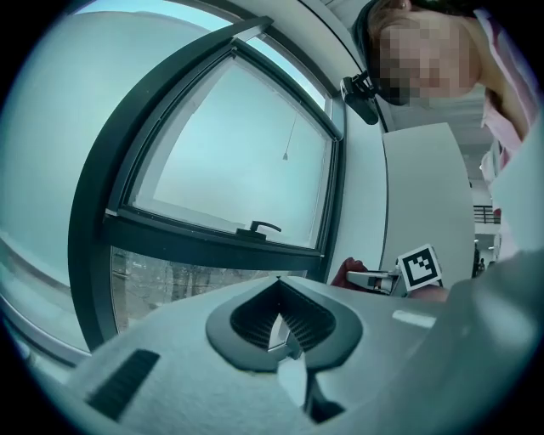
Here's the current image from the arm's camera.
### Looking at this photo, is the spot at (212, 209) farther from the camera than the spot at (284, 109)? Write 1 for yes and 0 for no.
0

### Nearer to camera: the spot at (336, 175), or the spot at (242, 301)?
spot at (242, 301)

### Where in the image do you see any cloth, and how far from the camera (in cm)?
(348, 273), 25.9 cm

